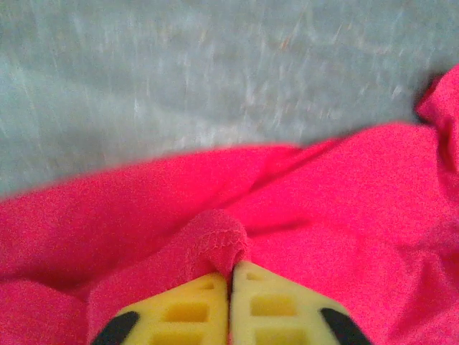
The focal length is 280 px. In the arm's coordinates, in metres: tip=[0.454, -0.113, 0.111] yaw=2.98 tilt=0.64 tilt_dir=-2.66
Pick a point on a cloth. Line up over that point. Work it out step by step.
Cloth: pixel (351, 217)
Spot straight below the gripper: (156, 220)
Offset right in the image ≈ 0.163 m
Offset up in the image ≈ -0.018 m
Image right, in the arm's axes = (cos(yaw), sin(yaw)) = (cos(2.98), sin(2.98)) = (-0.987, 0.161)
Image up, in the arm's axes = (-sin(yaw), cos(yaw)) = (-0.161, -0.987)
Move = offset right × image right + offset up × image up = 0.163 × (-0.987, 0.161) + (-0.018) × (-0.161, -0.987) = (-0.158, 0.044) m
Goal = tip + move = (0.454, -0.113) + (-0.158, 0.044) = (0.296, -0.069) m
Distance to move = √((-0.158)² + 0.044²) = 0.164 m
Lined up before moving (within 0.02 m)? 0.164 ≥ 0.02, so no
